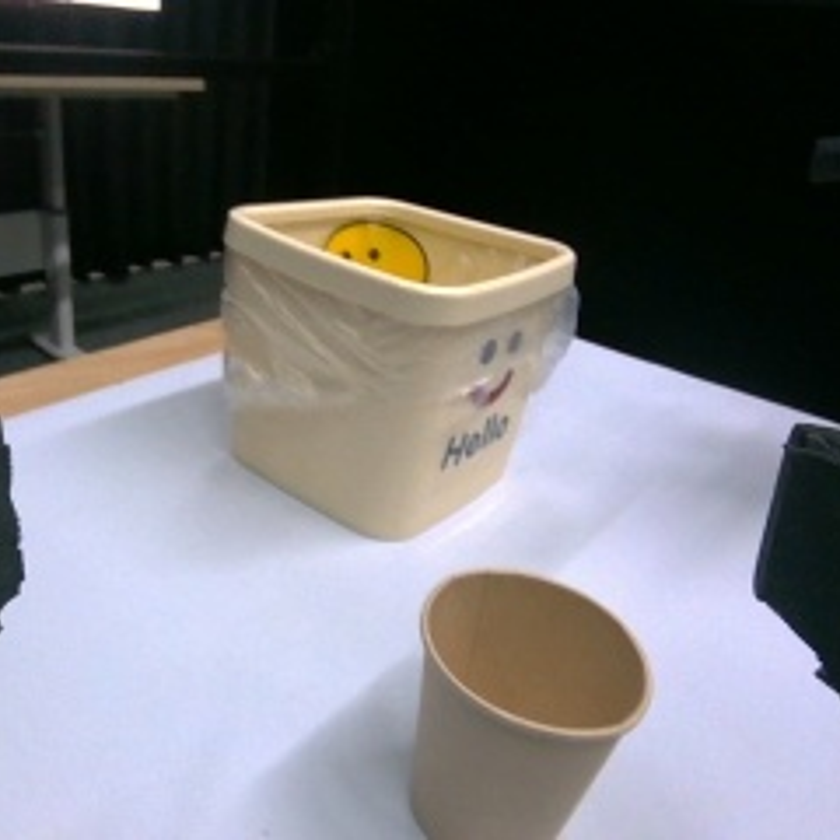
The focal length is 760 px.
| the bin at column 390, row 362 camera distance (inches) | 15 |
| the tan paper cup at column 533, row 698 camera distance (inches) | 11 |
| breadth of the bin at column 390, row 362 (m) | 0.20 |
